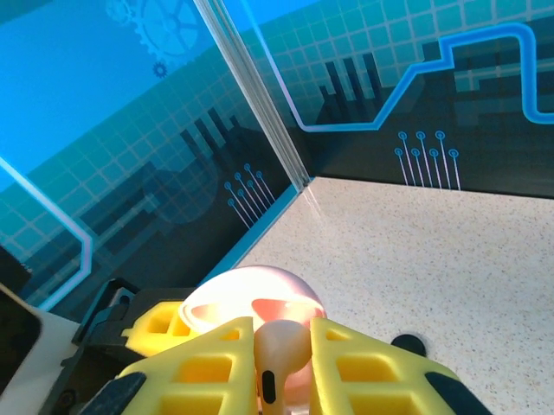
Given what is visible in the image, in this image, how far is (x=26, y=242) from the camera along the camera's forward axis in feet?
1.910

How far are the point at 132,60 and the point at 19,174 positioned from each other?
0.292m

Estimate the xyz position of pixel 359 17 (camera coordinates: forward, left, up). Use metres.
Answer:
(0.563, -0.136, 0.324)

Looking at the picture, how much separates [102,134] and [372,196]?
573 mm

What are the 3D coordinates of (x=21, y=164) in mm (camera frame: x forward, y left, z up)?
(563, 432, 78)

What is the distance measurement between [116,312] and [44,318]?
0.029 m

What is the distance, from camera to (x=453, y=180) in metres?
0.662

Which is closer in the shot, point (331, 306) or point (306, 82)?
point (331, 306)

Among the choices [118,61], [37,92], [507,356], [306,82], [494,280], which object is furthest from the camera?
[306,82]

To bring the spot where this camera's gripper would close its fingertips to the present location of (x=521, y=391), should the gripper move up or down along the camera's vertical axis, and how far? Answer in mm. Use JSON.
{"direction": "down", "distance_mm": 174}

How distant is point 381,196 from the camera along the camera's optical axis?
755mm

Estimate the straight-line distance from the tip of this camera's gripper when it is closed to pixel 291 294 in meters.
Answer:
0.012

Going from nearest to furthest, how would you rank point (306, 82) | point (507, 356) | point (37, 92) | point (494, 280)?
point (507, 356), point (494, 280), point (37, 92), point (306, 82)

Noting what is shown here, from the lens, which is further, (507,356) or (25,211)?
(25,211)

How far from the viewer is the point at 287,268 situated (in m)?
0.713

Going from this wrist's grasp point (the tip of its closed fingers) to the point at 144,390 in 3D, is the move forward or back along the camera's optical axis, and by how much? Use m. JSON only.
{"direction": "back", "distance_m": 0.034}

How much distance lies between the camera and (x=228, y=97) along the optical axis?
80.4 cm

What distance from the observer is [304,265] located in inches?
27.53

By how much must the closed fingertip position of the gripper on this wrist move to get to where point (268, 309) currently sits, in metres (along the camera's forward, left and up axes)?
(0.008, 0.004, 0.005)

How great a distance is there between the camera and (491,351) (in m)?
0.431

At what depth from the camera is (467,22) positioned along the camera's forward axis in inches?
18.48

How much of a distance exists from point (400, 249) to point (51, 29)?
715 mm

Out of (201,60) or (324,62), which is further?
(201,60)

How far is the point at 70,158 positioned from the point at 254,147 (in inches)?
16.51

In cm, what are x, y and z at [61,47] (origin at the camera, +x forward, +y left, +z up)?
(57.7, 37.4, 28.1)

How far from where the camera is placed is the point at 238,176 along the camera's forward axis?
2.808 feet

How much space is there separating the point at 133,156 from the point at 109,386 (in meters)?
0.689
